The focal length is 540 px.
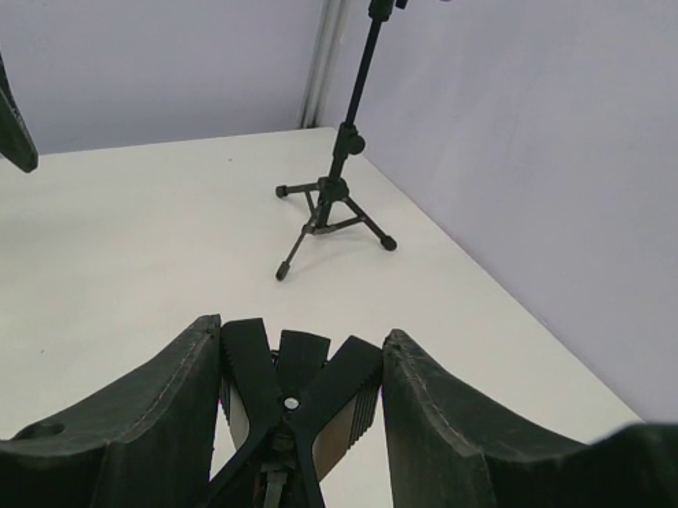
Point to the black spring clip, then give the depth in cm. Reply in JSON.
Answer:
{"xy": [289, 384], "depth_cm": 13.3}

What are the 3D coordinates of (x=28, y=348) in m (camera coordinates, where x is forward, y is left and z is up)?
(0.446, 0.269, -0.082)

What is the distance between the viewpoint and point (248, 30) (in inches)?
32.18

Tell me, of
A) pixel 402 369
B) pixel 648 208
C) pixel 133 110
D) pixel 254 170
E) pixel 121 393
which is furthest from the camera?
pixel 133 110

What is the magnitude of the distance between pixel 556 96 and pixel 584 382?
1.017ft

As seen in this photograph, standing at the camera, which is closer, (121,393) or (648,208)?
(121,393)

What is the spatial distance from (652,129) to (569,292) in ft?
0.656

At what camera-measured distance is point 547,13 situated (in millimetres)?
593

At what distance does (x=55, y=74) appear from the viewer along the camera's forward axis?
0.702 metres

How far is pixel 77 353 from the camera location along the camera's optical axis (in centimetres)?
45.2

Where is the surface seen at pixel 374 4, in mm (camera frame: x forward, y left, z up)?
(517, -33, 236)

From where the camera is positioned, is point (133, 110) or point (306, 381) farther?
point (133, 110)

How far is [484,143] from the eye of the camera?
69.5cm

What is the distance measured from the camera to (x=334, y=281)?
0.595 metres

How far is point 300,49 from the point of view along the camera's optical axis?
2.916ft

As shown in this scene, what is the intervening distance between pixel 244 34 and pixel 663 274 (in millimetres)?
646

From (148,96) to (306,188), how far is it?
1.010 feet

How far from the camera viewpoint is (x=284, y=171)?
0.729m
